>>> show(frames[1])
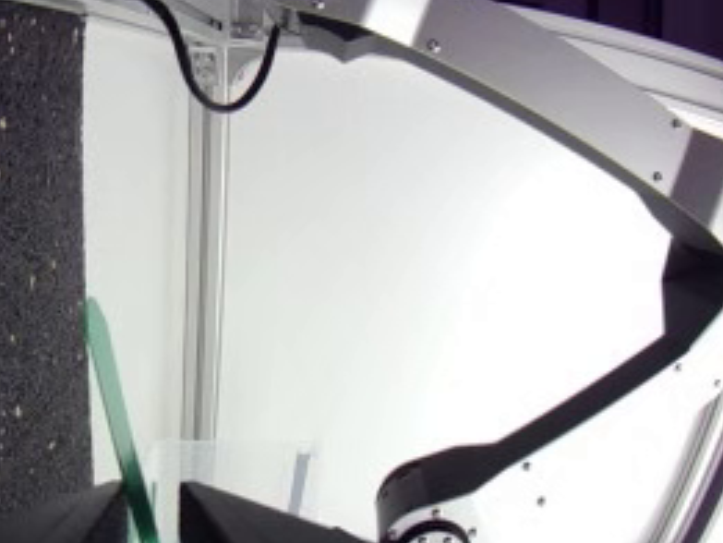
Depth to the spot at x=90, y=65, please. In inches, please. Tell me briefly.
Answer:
The spot at x=90, y=65 sits 13.8 inches from the camera.
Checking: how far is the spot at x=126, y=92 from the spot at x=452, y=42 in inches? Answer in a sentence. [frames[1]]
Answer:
In the real scene, the spot at x=126, y=92 and the spot at x=452, y=42 are separated by 10.6 inches, point to point.
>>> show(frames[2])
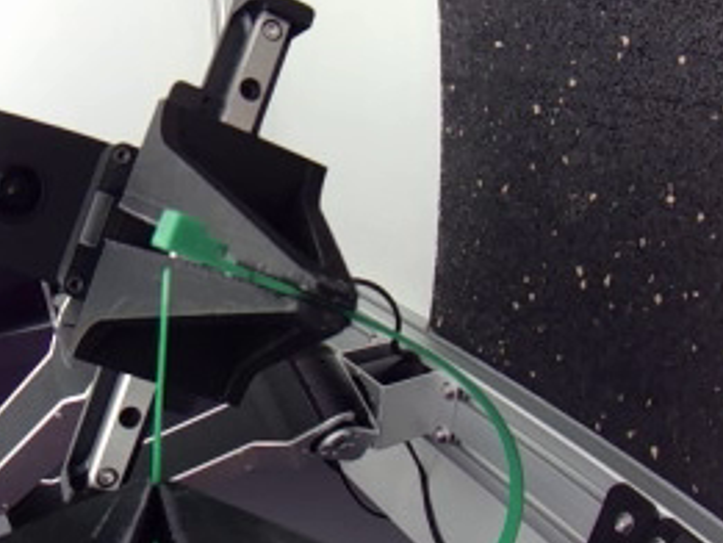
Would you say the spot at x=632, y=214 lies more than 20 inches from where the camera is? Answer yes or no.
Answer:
No.
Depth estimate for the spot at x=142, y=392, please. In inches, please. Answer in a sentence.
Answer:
From where the picture was taken, the spot at x=142, y=392 is about 6.6 inches away.
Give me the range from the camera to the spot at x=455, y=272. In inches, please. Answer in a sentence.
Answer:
The spot at x=455, y=272 appears at a camera distance of 19.6 inches.
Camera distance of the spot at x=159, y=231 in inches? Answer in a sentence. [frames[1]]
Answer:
Along the camera's viewing axis, the spot at x=159, y=231 is 22.2 inches out.
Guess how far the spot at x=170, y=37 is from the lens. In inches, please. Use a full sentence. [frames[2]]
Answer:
The camera's distance to the spot at x=170, y=37 comes out to 28.0 inches.
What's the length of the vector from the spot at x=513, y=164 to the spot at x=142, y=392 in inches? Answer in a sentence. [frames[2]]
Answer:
A string stretched from the spot at x=513, y=164 to the spot at x=142, y=392 would measure 13.0 inches.
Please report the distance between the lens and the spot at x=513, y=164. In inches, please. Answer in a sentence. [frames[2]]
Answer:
The spot at x=513, y=164 lies at roughly 16.9 inches from the camera.
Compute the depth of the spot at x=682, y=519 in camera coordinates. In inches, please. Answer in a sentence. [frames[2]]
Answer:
The picture puts the spot at x=682, y=519 at a depth of 12.4 inches.
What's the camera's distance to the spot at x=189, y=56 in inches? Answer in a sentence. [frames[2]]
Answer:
The distance between the lens and the spot at x=189, y=56 is 28.8 inches.
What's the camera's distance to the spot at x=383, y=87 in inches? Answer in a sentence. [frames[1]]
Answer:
The spot at x=383, y=87 appears at a camera distance of 27.4 inches.
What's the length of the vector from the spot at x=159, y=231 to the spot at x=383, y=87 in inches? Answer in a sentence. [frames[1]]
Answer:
Between the spot at x=159, y=231 and the spot at x=383, y=87, the distance is 12.0 inches.
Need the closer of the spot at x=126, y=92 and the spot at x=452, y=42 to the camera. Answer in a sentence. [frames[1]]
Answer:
Between the spot at x=126, y=92 and the spot at x=452, y=42, the one that comes first in depth is the spot at x=452, y=42.
